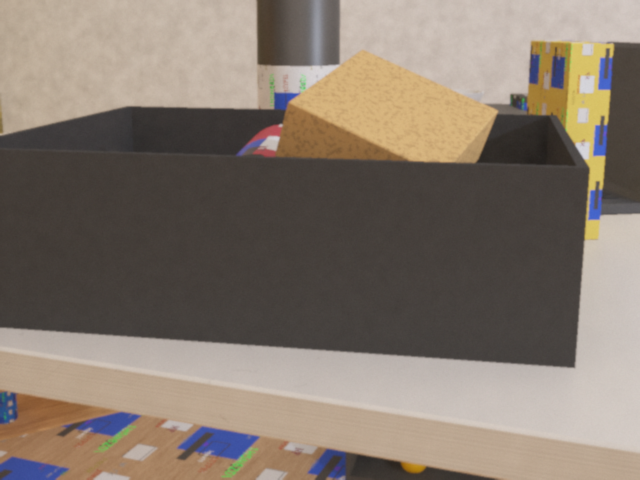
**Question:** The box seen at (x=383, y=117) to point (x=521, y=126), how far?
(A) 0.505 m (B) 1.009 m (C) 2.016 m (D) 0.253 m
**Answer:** D

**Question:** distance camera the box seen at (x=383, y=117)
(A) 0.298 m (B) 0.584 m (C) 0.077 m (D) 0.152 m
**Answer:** B

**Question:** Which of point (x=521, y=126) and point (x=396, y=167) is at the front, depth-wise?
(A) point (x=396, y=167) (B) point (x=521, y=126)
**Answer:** A

